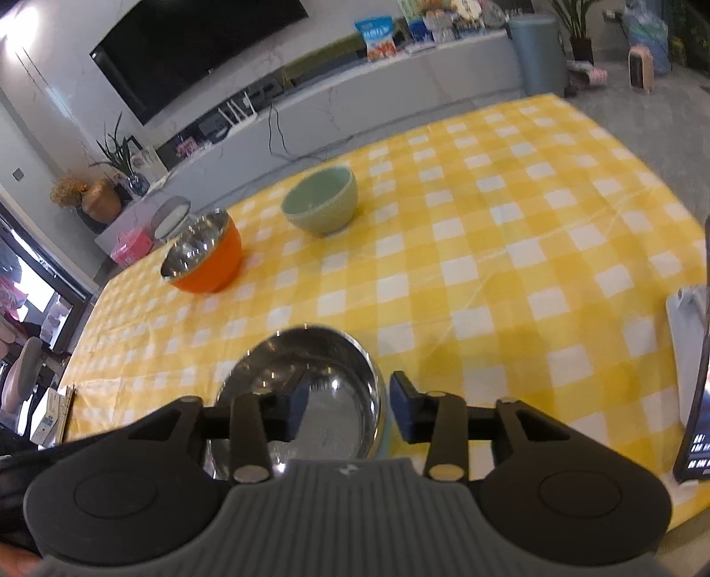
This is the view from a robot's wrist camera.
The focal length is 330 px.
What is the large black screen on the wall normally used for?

Watching shows or videos

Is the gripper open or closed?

Open

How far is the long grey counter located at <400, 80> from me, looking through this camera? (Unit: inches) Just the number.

51.0

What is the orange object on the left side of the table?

It is an orange bowl with a shiny metal inside.

